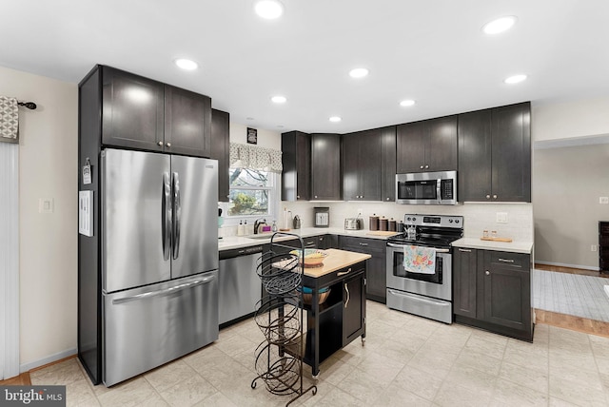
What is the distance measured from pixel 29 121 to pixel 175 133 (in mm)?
1144

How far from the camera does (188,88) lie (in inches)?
111

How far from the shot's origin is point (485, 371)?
247 centimetres

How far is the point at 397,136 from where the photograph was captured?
14.0ft

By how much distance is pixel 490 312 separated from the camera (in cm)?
317

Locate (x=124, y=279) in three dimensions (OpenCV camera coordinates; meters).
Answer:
(-1.43, 0.60, 2.32)

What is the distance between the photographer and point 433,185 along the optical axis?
12.8ft

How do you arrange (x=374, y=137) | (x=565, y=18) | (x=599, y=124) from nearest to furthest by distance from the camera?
(x=565, y=18) < (x=599, y=124) < (x=374, y=137)

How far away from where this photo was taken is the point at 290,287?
6.90 ft

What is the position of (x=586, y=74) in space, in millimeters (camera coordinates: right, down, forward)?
(2420, -1106, 2512)

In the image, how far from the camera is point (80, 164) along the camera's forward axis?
8.71 feet

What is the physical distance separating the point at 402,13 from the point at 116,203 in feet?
7.83

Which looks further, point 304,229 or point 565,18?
point 304,229

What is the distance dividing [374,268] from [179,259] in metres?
2.59

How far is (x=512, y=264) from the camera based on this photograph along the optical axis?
120 inches

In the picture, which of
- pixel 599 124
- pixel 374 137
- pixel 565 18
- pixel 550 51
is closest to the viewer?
pixel 565 18

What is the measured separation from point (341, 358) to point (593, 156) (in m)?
6.73

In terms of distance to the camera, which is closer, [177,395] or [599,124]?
[177,395]

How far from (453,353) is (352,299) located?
3.65 ft

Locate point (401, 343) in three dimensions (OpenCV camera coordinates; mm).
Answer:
(973, 1414, 2949)

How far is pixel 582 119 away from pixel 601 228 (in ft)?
12.6

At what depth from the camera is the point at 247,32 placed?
1887 millimetres

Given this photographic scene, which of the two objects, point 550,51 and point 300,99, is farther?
point 300,99
